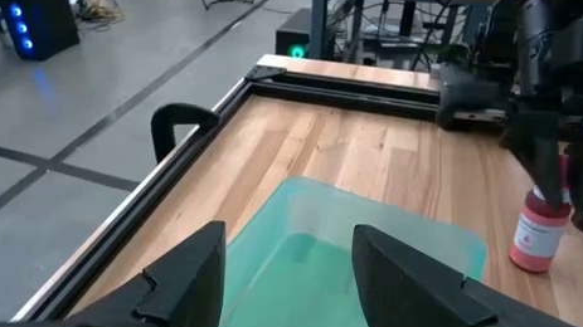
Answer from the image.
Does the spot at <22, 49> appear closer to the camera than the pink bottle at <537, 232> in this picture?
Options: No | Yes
No
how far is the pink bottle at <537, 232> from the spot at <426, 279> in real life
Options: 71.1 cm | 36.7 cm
36.7 cm
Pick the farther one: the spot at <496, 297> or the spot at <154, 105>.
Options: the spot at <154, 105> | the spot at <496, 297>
the spot at <154, 105>
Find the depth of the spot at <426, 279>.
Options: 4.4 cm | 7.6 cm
7.6 cm
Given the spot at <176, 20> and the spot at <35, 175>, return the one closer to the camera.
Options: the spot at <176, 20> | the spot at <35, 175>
the spot at <35, 175>
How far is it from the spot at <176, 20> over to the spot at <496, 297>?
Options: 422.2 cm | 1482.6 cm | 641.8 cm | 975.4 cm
422.2 cm
